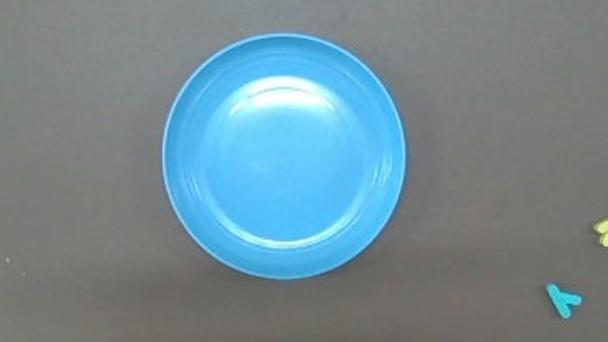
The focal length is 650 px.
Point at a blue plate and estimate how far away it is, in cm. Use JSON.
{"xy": [282, 155], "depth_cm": 54.2}
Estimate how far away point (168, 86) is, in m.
0.54
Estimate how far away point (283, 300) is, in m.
0.57
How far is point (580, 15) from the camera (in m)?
0.53
